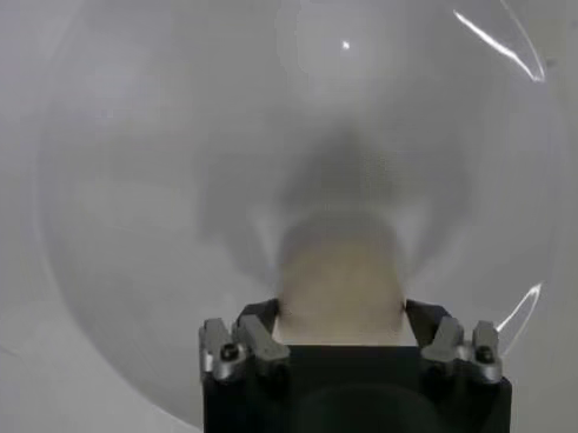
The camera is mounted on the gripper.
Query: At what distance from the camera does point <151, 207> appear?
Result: It's about 24.3 centimetres away.
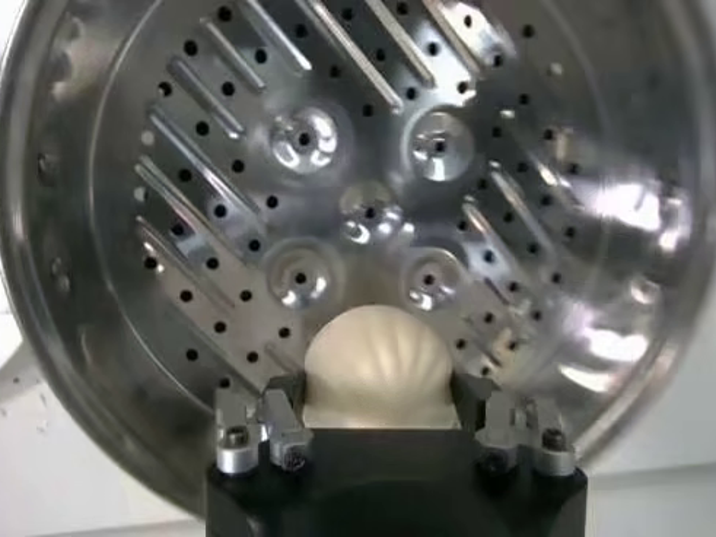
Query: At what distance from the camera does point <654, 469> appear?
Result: It's about 49.9 centimetres away.
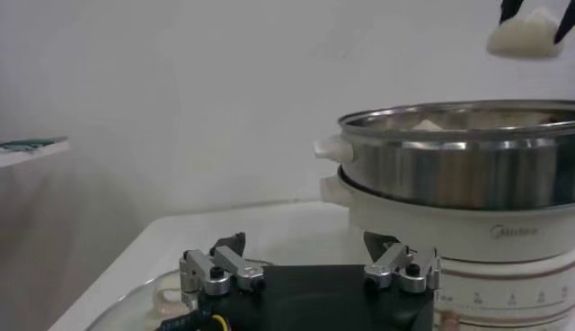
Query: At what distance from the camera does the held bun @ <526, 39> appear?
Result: It's about 33.4 centimetres away.
